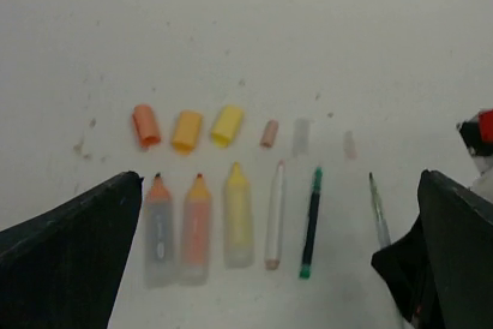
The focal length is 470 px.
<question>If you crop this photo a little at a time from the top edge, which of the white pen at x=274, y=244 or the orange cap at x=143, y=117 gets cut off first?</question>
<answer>the orange cap</answer>
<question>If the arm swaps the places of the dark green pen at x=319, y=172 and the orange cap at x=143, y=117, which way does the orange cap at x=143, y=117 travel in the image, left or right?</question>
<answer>right</answer>
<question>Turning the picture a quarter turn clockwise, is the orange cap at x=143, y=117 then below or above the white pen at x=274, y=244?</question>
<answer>above</answer>
